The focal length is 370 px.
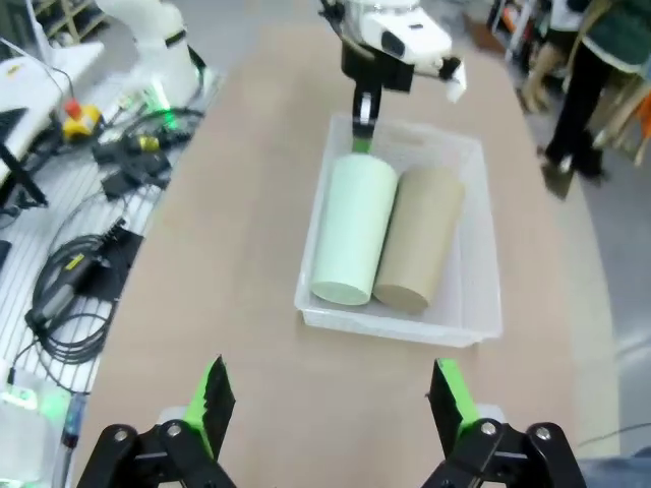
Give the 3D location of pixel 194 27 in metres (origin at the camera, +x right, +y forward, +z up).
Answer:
(-0.949, 2.181, 1.649)

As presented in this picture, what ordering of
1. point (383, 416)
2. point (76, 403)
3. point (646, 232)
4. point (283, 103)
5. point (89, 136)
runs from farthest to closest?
point (646, 232) > point (89, 136) > point (283, 103) > point (76, 403) > point (383, 416)

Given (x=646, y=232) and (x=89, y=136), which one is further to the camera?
(x=646, y=232)

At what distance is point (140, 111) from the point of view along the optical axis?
0.708m

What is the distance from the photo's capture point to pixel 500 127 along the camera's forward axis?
0.610 meters

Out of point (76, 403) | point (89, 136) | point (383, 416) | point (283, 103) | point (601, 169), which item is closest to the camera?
point (383, 416)

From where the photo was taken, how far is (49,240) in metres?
0.591

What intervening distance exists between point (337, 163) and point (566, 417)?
0.429 meters

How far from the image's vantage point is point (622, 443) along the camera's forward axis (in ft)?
3.563

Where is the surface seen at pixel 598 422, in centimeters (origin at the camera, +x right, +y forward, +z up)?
(114.9, 114.7, -69.8)

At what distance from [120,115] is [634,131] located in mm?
3445

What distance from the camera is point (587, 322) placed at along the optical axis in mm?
1375

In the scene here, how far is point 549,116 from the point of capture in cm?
207.0

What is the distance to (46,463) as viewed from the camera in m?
0.384

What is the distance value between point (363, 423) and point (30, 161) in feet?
2.897

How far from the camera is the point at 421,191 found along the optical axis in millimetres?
408

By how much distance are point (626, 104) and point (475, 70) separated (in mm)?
1539

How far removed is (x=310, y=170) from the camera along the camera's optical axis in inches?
20.49

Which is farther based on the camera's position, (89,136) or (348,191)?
(89,136)

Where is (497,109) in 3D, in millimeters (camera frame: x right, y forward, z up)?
(338, 637, 293)

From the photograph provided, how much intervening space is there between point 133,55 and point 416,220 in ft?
8.460

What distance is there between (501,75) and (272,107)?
0.531 meters
